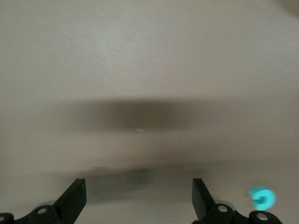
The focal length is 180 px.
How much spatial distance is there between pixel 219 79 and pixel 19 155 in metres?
0.201

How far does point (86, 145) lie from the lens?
0.172m

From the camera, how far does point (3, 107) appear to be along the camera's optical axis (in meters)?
0.160

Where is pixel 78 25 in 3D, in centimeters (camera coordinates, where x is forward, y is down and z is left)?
(15.3, -7.5, 6.2)

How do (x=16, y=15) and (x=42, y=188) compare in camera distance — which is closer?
(x=16, y=15)

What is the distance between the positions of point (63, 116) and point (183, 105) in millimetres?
113

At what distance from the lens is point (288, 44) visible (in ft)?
0.559

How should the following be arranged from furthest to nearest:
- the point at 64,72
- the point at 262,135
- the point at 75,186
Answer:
the point at 262,135, the point at 64,72, the point at 75,186

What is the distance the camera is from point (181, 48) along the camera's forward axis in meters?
0.163

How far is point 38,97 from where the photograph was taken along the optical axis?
0.161 metres

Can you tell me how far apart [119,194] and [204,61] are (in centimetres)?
15.5

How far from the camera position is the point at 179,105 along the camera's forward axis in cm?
17.2

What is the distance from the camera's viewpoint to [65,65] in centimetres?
15.8

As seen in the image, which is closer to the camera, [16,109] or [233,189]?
[16,109]

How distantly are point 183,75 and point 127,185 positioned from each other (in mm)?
122

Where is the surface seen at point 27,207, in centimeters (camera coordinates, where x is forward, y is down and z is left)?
(17.9, 9.3, 12.3)

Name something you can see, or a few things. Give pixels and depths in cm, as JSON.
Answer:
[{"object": "teal letter", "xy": [261, 198], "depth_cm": 19.5}]

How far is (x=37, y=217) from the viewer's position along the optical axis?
9.7cm
